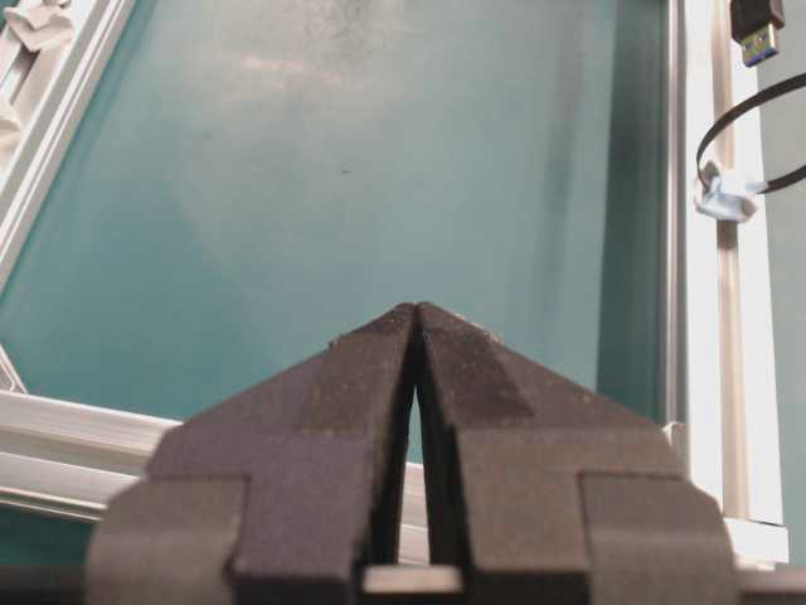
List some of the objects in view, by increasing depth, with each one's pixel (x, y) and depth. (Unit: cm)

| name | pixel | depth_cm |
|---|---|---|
| silver aluminum frame | [57, 456] | 24.6 |
| white cable clip | [728, 195] | 28.7 |

